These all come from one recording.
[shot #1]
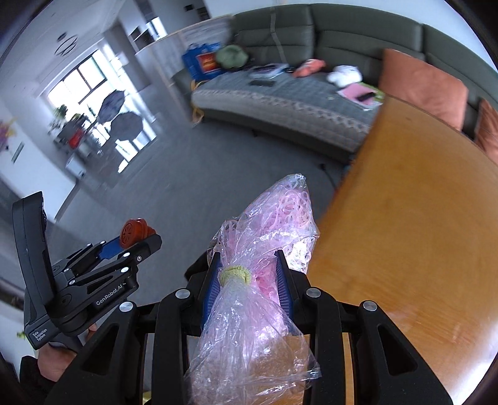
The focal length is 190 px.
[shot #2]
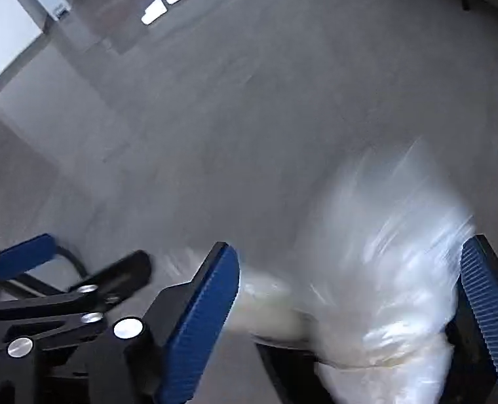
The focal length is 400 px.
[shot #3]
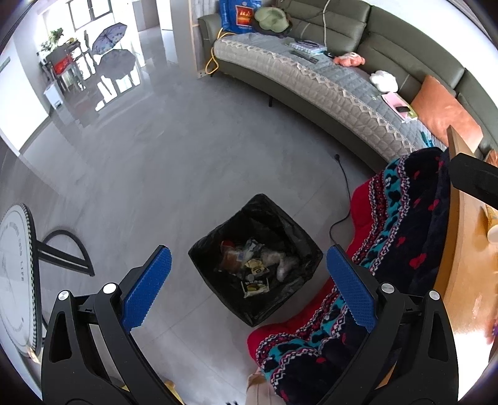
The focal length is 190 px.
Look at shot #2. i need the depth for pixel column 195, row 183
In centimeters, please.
about 120.9 cm
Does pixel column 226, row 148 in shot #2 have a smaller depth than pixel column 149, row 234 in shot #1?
nope
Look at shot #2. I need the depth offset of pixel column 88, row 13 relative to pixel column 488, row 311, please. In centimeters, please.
about 245.6 cm
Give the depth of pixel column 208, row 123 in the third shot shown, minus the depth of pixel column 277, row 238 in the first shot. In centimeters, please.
102.4 cm
